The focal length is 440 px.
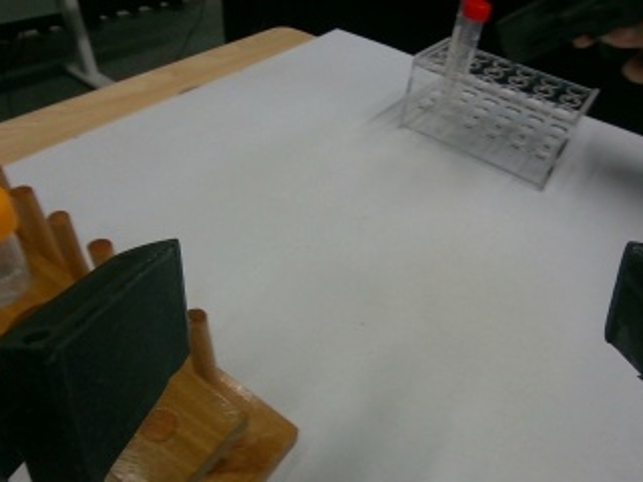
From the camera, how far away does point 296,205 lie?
343 millimetres

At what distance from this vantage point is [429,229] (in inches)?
13.09

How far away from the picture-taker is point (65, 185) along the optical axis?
338 millimetres

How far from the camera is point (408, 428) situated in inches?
8.72

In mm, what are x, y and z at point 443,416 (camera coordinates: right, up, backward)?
(65, -94, -227)

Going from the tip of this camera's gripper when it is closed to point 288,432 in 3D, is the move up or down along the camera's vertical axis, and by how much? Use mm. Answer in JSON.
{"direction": "down", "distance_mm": 82}

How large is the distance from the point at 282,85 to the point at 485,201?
0.856 ft

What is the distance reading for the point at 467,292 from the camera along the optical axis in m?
0.291

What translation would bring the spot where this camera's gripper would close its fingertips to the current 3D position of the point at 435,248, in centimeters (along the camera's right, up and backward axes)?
(6.6, 0.2, -20.6)

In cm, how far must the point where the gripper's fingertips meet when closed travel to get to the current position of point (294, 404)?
14.3

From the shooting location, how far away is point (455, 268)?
0.305m

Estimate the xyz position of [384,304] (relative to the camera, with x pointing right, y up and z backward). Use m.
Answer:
(0.041, -0.041, -0.279)

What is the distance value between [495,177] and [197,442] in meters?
0.347

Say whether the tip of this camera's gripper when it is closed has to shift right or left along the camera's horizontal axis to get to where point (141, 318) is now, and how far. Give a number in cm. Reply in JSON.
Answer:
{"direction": "left", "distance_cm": 4.9}

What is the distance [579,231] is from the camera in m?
0.344

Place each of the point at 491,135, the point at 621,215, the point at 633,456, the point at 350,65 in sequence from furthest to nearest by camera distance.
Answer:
the point at 350,65 > the point at 491,135 > the point at 621,215 > the point at 633,456

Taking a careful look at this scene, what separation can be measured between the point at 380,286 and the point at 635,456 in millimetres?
168

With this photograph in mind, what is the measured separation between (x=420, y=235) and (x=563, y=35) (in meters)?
0.184

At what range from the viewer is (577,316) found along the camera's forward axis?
0.281m

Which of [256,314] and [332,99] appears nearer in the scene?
[256,314]

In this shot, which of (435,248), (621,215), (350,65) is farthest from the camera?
(350,65)

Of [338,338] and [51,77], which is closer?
[338,338]

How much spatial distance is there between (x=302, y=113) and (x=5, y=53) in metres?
1.935

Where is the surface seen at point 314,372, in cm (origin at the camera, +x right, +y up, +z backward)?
(-0.3, -7.3, -24.2)

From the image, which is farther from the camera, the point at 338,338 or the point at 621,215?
the point at 621,215

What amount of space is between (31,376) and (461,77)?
0.399m

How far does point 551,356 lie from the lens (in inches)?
10.11
